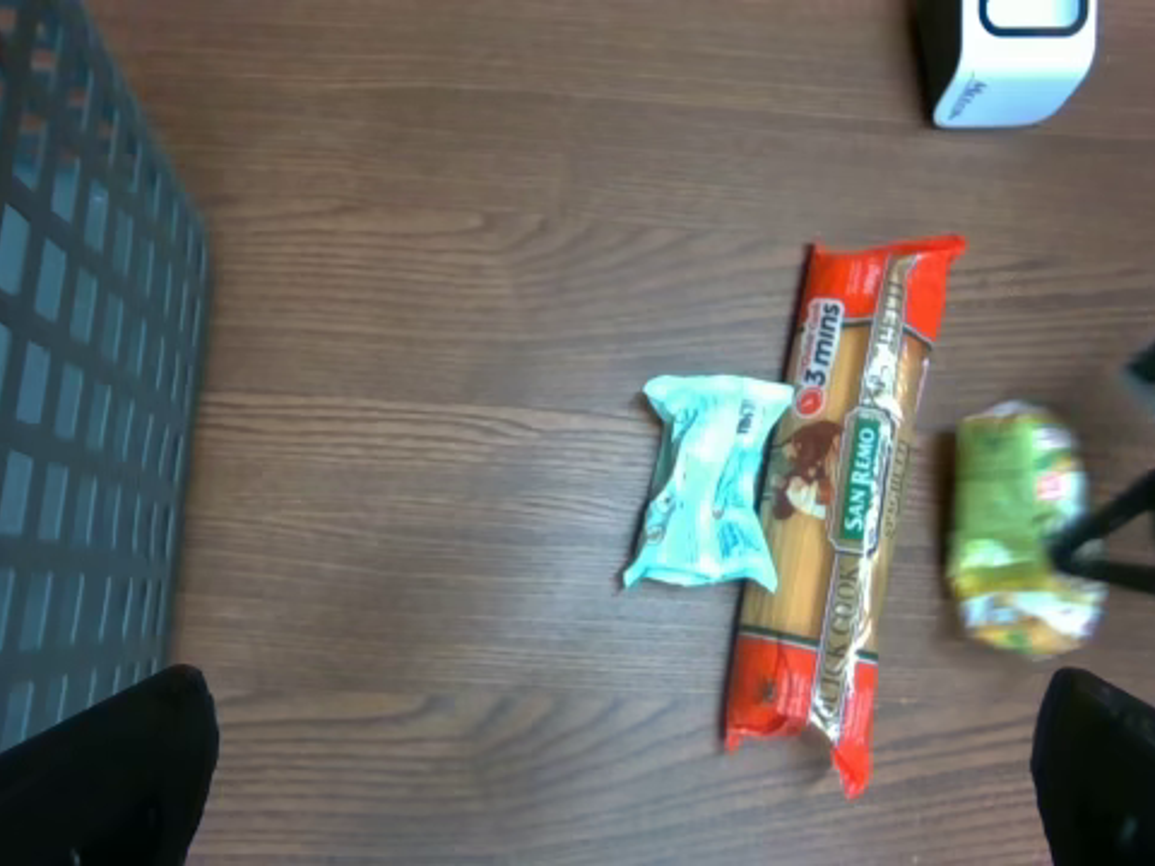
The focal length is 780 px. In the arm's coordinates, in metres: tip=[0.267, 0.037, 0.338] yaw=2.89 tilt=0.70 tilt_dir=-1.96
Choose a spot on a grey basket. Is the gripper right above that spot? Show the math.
Grey basket: pixel (22, 253)
Going straight down, the gripper lands at: (541, 641)
Offset right in the image ≈ -0.178 m
Offset up in the image ≈ 0.126 m
Image right, in the arm's axes = (cos(yaw), sin(yaw)) = (cos(2.89), sin(2.89)) = (-0.969, 0.249)
Image up, in the arm's axes = (-sin(yaw), cos(yaw)) = (-0.249, -0.969)
Move = offset right × image right + offset up × image up = -0.178 × (-0.969, 0.249) + 0.126 × (-0.249, -0.969) = (0.141, -0.166) m
Goal = tip + move = (0.267, 0.037) + (0.141, -0.166) = (0.408, -0.129) m
Distance to move = √(0.141² + (-0.166)²) = 0.218 m
Lined up (within 0.02 m)? 0.218 ≥ 0.02, so no
